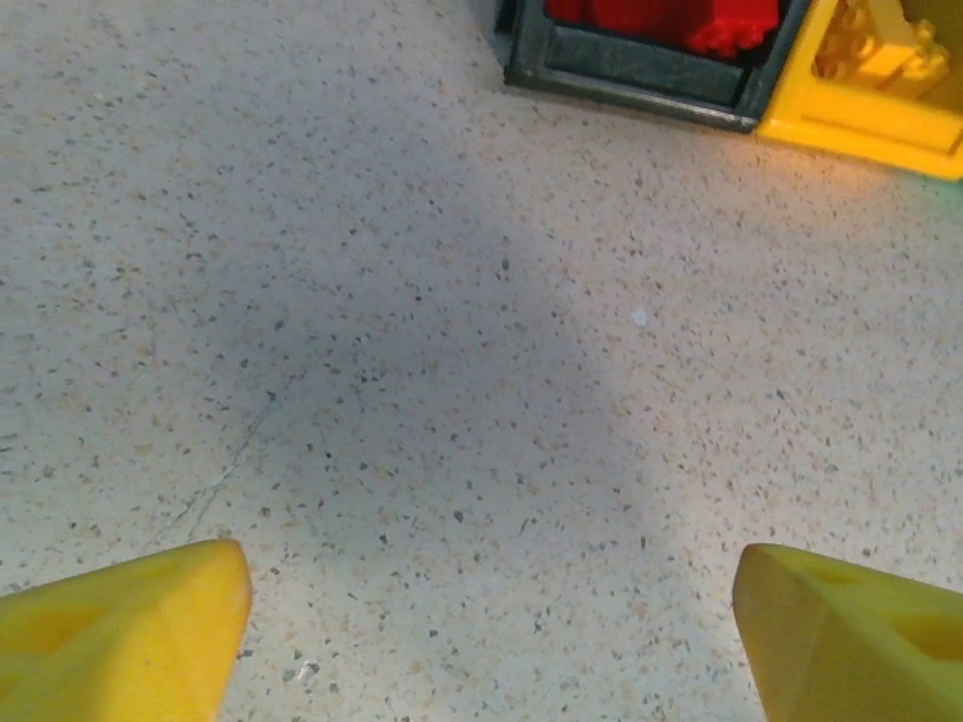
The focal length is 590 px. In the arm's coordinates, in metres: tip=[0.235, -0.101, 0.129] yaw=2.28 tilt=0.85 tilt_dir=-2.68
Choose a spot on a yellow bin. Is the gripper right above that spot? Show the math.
Yellow bin: at (840, 116)
Spot straight below the gripper: (398, 572)
Error right in the picture ≈ 0.189 m
Error up in the picture ≈ 0.199 m
Picture right, in the arm's axes = (cos(yaw), sin(yaw)) = (cos(2.28), sin(2.28)) = (-0.651, 0.759)
Picture up, in the arm's axes = (-sin(yaw), cos(yaw)) = (-0.759, -0.651)
Move = error right × picture right + error up × picture up = 0.189 × (-0.651, 0.759) + 0.199 × (-0.759, -0.651) = (-0.274, 0.014) m
Goal = tip + move = (0.235, -0.101) + (-0.274, 0.014) = (-0.039, -0.087) m
Distance to move = √((-0.274)² + 0.014²) = 0.274 m
Lined up (within 0.02 m)? 0.274 ≥ 0.02, so no
